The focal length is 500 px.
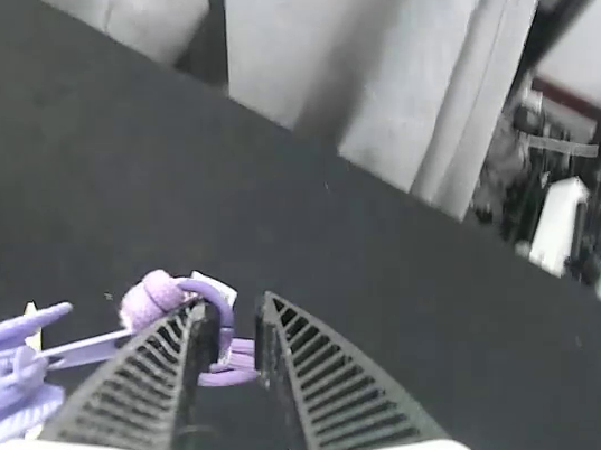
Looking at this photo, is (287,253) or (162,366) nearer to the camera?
(162,366)

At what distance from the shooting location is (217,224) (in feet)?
1.331

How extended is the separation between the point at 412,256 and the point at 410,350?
0.081 metres

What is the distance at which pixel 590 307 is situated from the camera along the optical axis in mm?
438

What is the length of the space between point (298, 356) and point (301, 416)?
0.057ft

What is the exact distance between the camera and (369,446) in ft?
0.271

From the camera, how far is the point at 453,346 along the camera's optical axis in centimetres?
39.6

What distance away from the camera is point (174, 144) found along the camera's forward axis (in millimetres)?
434

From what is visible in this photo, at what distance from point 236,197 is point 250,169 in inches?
1.25

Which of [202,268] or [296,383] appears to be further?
[202,268]

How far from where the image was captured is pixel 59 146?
41.1 cm

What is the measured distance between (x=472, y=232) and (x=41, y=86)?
397 mm

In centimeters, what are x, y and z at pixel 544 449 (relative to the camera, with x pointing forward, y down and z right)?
(37.1, 16.5, 17.9)

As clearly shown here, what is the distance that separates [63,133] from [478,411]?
0.393m

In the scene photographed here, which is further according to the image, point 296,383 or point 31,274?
point 31,274

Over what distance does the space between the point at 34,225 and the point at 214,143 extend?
0.156 meters

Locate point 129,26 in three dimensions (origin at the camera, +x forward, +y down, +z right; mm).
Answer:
(545, -213, -184)

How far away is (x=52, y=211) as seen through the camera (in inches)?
15.08

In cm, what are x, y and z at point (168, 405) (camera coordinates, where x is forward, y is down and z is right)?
(8.9, 3.2, -2.3)

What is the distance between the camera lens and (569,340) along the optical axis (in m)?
0.418

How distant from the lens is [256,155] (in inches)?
17.61
